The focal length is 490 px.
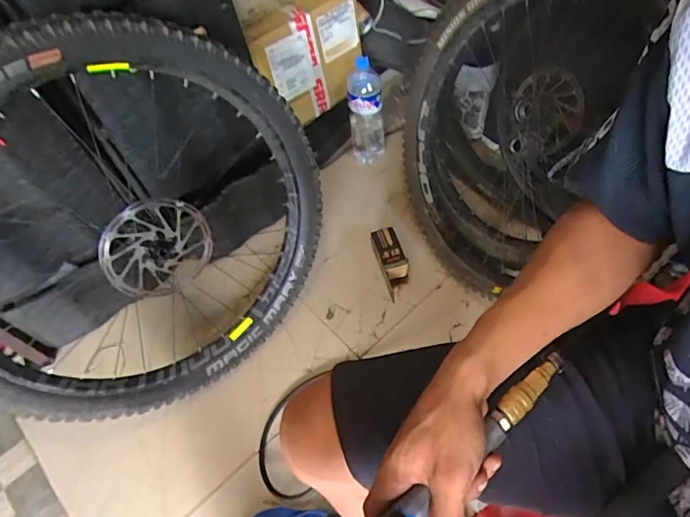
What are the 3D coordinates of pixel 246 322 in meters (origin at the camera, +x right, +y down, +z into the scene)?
(-0.208, 0.136, 1.063)

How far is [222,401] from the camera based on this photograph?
1.023m

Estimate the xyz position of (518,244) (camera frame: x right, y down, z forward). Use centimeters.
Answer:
(38.4, -3.2, 104.5)

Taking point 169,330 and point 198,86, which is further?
point 169,330

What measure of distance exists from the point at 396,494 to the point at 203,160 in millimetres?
793

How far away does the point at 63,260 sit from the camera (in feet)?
3.362

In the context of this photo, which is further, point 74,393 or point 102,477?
point 102,477

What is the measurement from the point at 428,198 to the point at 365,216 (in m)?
0.186

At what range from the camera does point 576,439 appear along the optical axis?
1.394ft

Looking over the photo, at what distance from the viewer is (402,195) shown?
1.275 metres

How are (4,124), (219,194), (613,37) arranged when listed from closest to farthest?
1. (4,124)
2. (613,37)
3. (219,194)

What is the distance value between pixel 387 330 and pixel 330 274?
19.8cm

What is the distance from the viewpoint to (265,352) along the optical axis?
3.514ft

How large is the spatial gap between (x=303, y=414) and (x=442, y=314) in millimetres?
682

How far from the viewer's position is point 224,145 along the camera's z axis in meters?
0.981

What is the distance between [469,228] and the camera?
1144mm

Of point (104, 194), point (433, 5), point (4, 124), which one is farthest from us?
point (433, 5)

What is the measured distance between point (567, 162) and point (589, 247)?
0.919m

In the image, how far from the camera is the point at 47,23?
66.6 centimetres

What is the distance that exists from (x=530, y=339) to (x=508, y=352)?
0.022 m

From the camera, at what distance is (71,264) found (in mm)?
1010

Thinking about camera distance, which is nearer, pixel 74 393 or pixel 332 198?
pixel 74 393

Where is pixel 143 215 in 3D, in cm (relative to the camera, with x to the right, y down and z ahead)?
(-32.5, -7.0, 82.7)
